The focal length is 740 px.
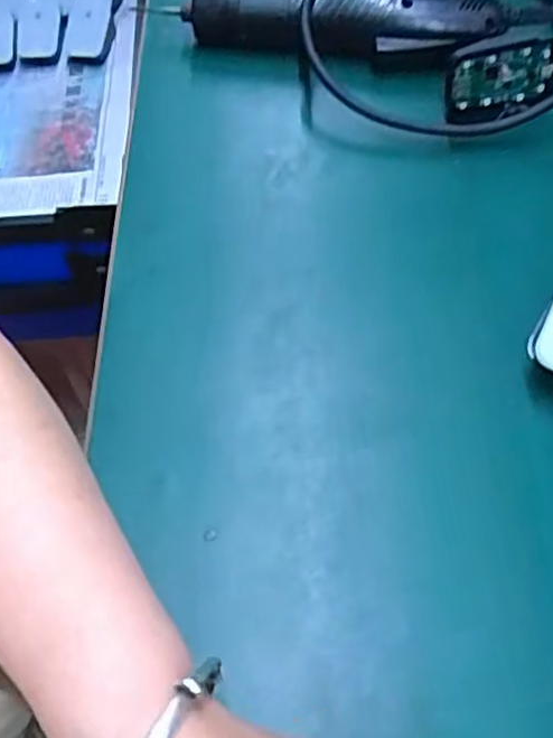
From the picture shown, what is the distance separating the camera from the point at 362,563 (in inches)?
12.40

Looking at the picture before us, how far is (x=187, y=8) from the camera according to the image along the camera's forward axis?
0.467 m

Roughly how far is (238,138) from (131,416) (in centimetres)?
19.2

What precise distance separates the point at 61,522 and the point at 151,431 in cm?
11.3

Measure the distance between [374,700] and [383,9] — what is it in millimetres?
381

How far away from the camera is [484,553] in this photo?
0.316 metres

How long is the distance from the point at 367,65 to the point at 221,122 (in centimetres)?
10.2

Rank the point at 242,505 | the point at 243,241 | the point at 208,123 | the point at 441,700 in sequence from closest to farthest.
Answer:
the point at 441,700 < the point at 242,505 < the point at 243,241 < the point at 208,123

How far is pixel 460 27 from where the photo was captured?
0.449 metres

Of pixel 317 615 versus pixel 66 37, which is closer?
pixel 317 615

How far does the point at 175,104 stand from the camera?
1.557 ft

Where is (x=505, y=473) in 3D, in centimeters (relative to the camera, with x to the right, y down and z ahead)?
(10.5, 4.8, 33.8)

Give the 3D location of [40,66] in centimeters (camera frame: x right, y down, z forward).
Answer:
(-24.8, -31.9, 78.4)

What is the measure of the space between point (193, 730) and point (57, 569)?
61 millimetres

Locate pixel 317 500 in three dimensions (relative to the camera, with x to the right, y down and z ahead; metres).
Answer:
(0.018, 0.058, 0.331)

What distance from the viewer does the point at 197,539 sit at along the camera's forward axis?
319mm

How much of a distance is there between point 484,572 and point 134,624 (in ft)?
0.520

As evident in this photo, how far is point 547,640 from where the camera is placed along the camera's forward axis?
0.975 feet

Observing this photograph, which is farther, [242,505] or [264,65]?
[264,65]

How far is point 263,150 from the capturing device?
436mm

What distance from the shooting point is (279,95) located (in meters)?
0.460

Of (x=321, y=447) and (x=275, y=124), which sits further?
(x=275, y=124)

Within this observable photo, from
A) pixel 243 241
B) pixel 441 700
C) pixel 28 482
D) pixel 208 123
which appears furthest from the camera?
pixel 208 123
